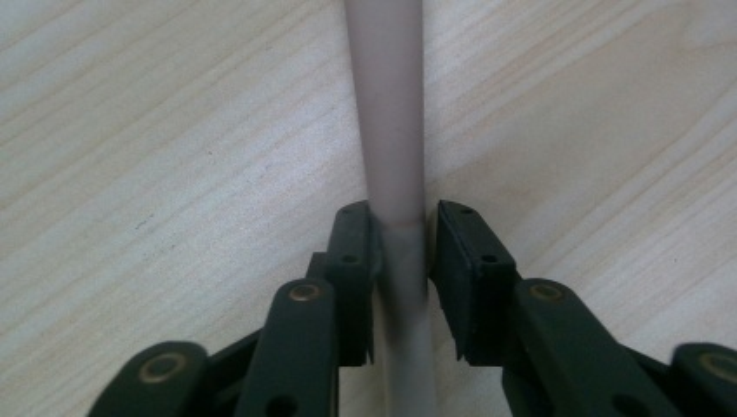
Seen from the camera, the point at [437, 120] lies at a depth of 11.3 centimetres.
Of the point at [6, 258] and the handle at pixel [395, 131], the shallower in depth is the handle at pixel [395, 131].
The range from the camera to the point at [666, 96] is 11.3 centimetres.
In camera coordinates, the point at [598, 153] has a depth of 11.3 centimetres.
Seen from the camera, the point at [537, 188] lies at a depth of 11.3 centimetres.
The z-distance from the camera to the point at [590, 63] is 11.3 centimetres.
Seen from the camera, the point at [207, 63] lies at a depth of 11.1 centimetres.
